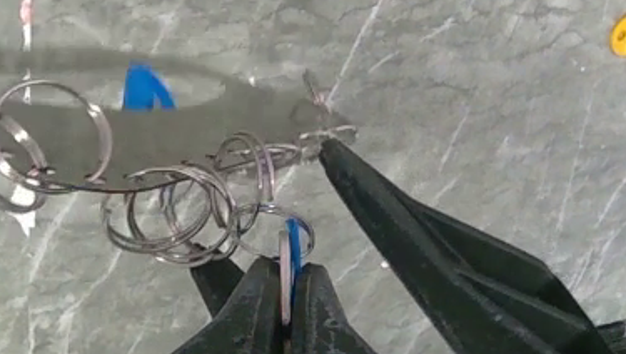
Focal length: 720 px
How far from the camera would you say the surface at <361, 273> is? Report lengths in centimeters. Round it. approximately 36 cm
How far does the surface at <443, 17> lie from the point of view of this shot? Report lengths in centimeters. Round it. approximately 32 cm
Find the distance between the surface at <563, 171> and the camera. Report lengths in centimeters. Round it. approximately 40 cm
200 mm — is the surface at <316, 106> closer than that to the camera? no
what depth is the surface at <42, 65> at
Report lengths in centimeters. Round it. approximately 25 cm
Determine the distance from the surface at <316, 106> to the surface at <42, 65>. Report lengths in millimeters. approximately 111 mm
